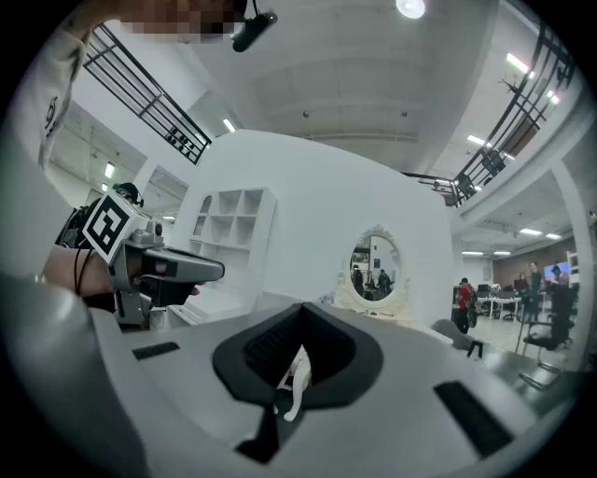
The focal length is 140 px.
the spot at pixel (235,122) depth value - 3.51 m
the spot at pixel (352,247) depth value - 1.20 m
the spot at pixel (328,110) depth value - 3.60 m
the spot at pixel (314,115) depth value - 3.84 m
